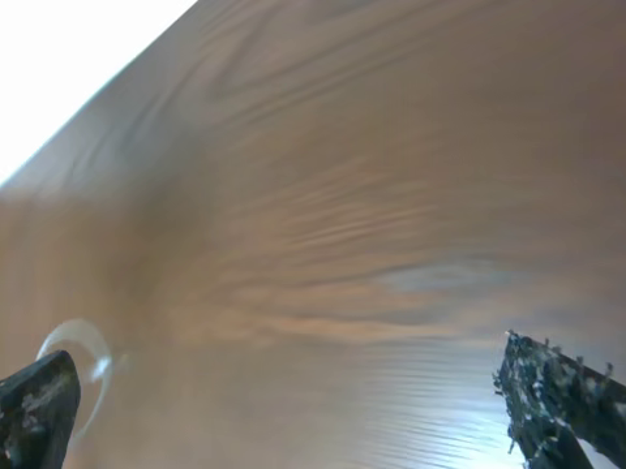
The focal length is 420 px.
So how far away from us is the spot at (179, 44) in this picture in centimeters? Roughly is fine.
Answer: 43
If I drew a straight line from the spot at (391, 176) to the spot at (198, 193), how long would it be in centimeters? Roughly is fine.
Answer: 21
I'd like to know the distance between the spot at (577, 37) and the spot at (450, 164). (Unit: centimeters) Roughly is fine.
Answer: 9
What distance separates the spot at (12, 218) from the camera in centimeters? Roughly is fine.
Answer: 81
